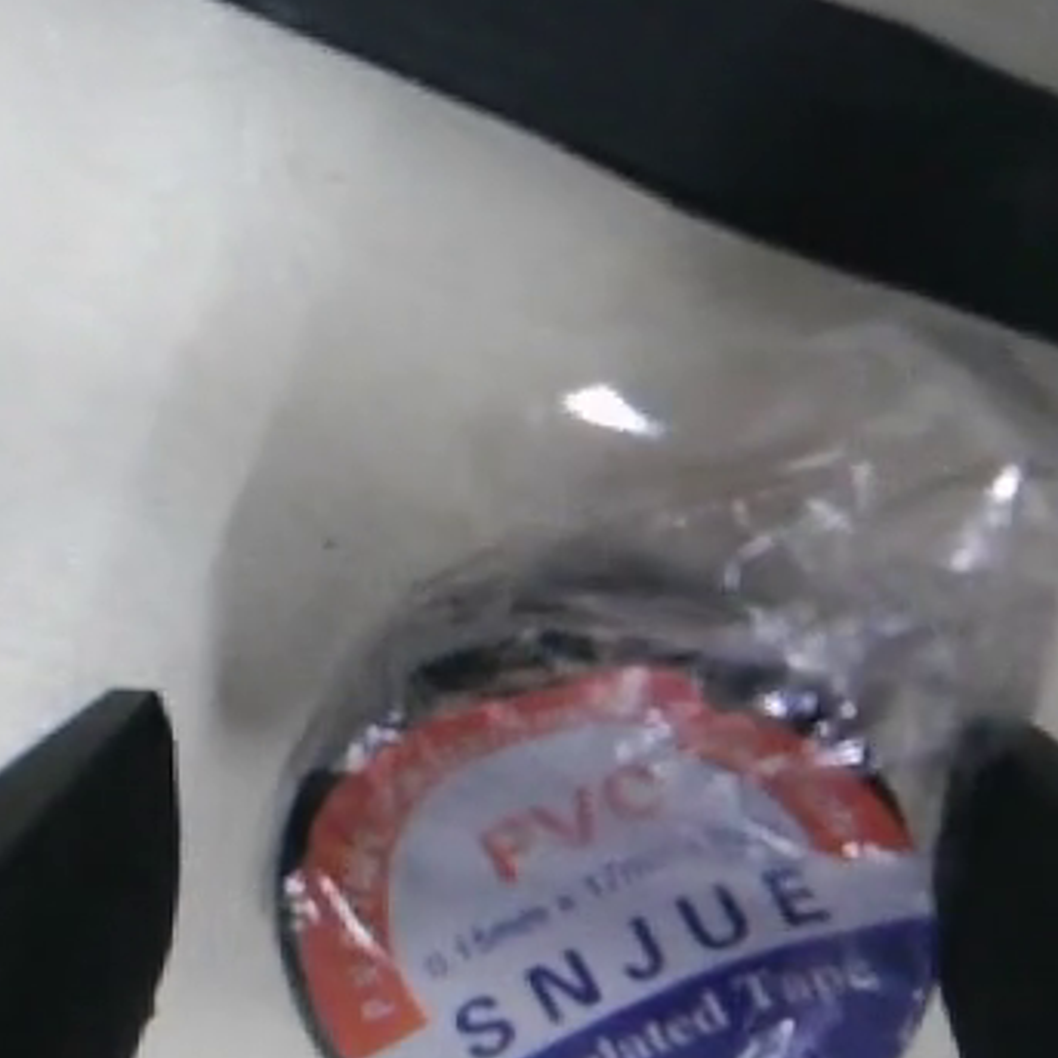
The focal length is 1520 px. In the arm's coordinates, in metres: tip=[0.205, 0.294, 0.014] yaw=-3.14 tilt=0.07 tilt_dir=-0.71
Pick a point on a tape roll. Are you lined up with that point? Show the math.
Tape roll: at (618, 939)
Spot straight below the gripper: (540, 863)
Offset right in the picture ≈ 0.007 m
Offset up in the picture ≈ -0.007 m
Picture right, in the arm's axes = (cos(yaw), sin(yaw)) = (cos(-3.14), sin(-3.14)) = (-1.000, -0.002)
Picture up, in the arm's axes = (-sin(yaw), cos(yaw)) = (0.002, -1.000)
Move = offset right × picture right + offset up × picture up = 0.007 × (-1.000, -0.002) + (-0.007) × (0.002, -1.000) = (-0.007, 0.007) m
New position = tip + move = (0.205, 0.294) + (-0.007, 0.007) = (0.198, 0.301) m
Distance to move = √((-0.007)² + 0.007²) = 0.010 m
Lined up (within 0.02 m)? 0.010 < 0.02, so yes
